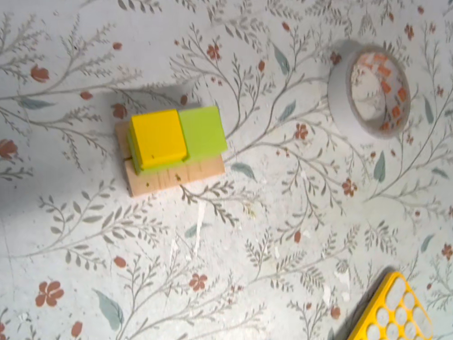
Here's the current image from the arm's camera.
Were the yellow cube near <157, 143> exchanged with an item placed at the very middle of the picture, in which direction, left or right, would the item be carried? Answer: left
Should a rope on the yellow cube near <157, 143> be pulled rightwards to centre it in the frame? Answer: yes
